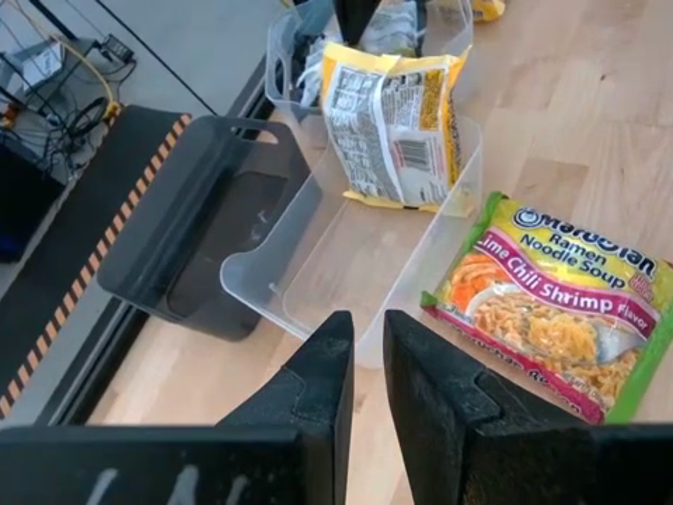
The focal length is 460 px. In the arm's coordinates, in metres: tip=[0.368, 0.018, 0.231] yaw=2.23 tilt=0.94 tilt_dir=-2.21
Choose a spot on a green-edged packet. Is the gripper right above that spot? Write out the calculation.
Green-edged packet: at (567, 303)
Spot straight below the gripper: (472, 457)
Gap right in the picture ≈ 0.074 m
Gap up in the picture ≈ 0.081 m
Picture right, in the arm's axes = (cos(yaw), sin(yaw)) = (cos(2.23), sin(2.23)) = (-0.612, 0.790)
Picture up, in the arm's axes = (-sin(yaw), cos(yaw)) = (-0.790, -0.612)
Move = gap right × picture right + gap up × picture up = 0.074 × (-0.612, 0.790) + 0.081 × (-0.790, -0.612) = (-0.109, 0.009) m
Goal = tip + move = (0.368, 0.018) + (-0.109, 0.009) = (0.259, 0.027) m
Distance to move = √((-0.109)² + 0.009²) = 0.109 m
Lined up (within 0.02 m)? 0.109 ≥ 0.02, so no
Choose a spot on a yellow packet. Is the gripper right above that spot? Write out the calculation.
Yellow packet: at (390, 119)
Spot straight below the gripper: (472, 457)
Gap right in the picture ≈ -0.013 m
Gap up in the picture ≈ 0.207 m
Picture right, in the arm's axes = (cos(yaw), sin(yaw)) = (cos(2.23), sin(2.23)) = (-0.612, 0.790)
Picture up, in the arm's axes = (-sin(yaw), cos(yaw)) = (-0.790, -0.612)
Move = gap right × picture right + gap up × picture up = -0.013 × (-0.612, 0.790) + 0.207 × (-0.790, -0.612) = (-0.156, -0.137) m
Goal = tip + move = (0.368, 0.018) + (-0.156, -0.137) = (0.212, -0.119) m
Distance to move = √((-0.156)² + (-0.137)²) = 0.208 m
Lined up (within 0.02 m)? 0.208 ≥ 0.02, so no
